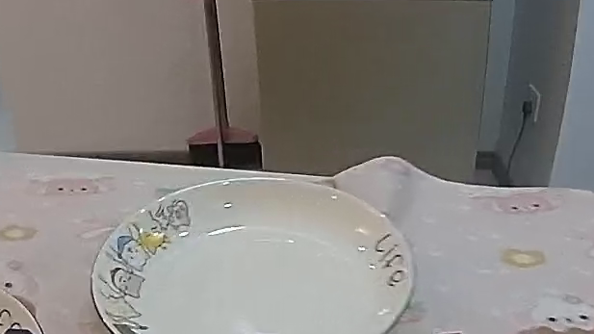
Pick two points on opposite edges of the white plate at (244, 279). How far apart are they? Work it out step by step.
True size ≈ 20.1 cm
Edges: (92, 279), (412, 279)
Size in the image = 412 - 92 = 320 px
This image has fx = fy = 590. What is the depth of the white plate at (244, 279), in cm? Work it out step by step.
Depth = focal length · true size / size in the image = 590 · 20.1 / 320 = 37.1 cm
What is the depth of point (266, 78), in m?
1.299
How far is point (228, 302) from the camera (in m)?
0.381
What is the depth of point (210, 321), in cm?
36.6
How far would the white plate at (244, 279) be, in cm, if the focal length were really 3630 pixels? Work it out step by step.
Depth = focal length · true size / size in the image = 3630 · 20.1 / 320 = 228.0 cm
